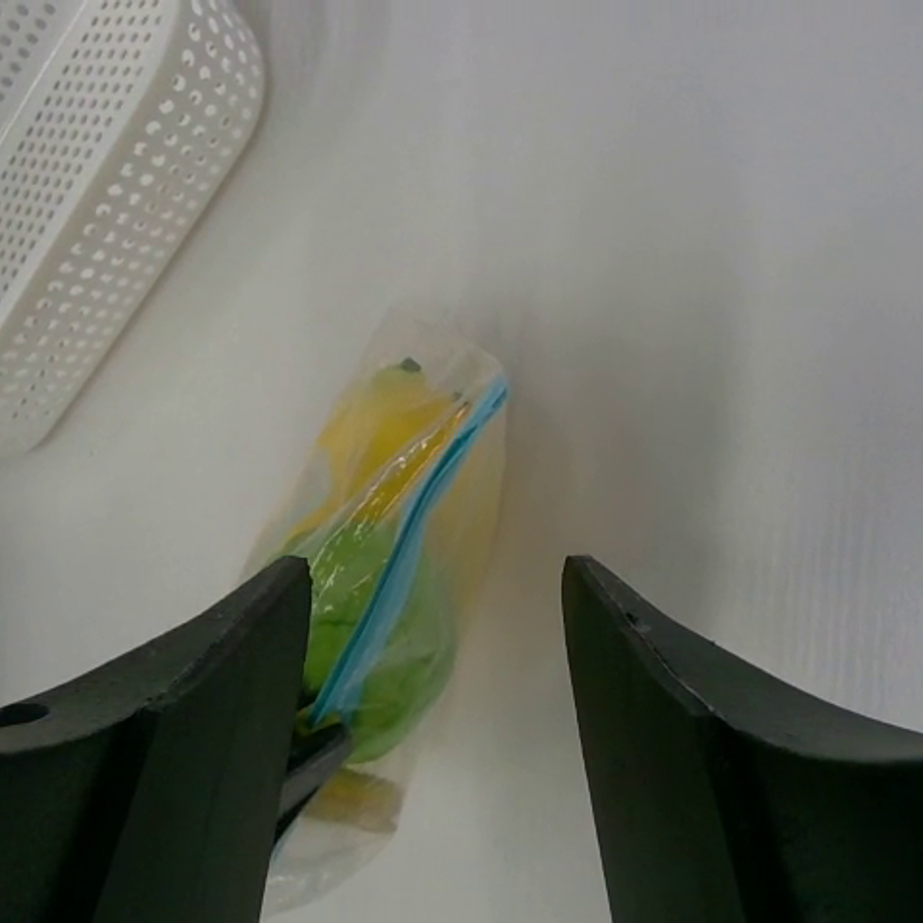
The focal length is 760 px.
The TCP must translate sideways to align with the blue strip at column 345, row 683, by 2.4 centimetres to the left.
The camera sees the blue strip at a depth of 19.2 centimetres.
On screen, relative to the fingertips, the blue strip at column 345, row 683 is lower.
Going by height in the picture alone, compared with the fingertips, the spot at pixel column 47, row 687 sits lower.
